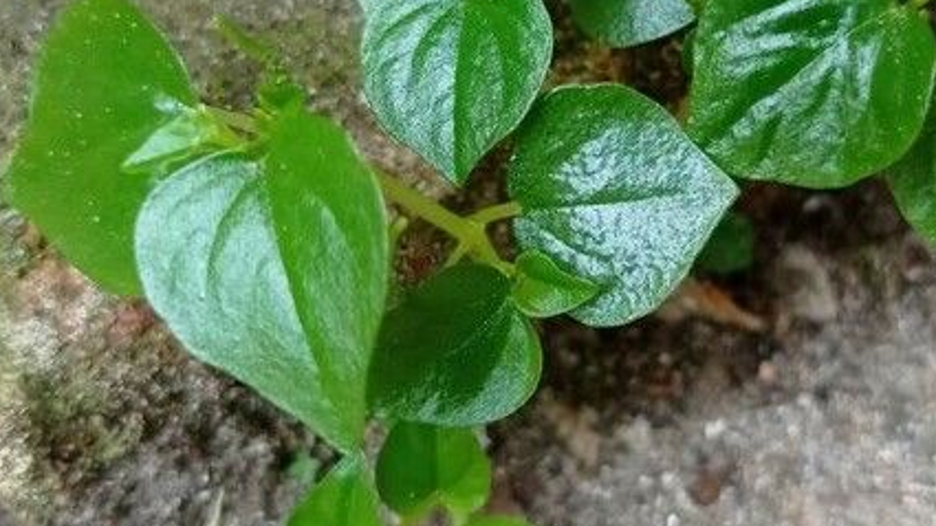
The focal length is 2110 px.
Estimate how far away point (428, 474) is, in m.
0.194
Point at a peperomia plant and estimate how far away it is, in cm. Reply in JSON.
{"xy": [567, 207], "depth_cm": 18.6}
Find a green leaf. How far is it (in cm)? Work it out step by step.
Location: (274, 269)
Edges: (238, 155), (335, 445)
Size in the image = √((335 − 238)² + (445 − 155)²) = 306 px
True size ≈ 2.4 cm
Depth = focal length × true size / size in the image = 2110 × 2.4 / 306 = 16.5 cm
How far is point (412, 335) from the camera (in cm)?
18.5
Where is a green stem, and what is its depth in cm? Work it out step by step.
Location: (450, 221)
Edges: (375, 172), (512, 269)
Size in the image = √((512 − 375)² + (269 − 172)²) = 168 px
True size ≈ 1.5 cm
Depth = focal length × true size / size in the image = 2110 × 1.5 / 168 = 18.8 cm
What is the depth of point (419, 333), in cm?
18.5
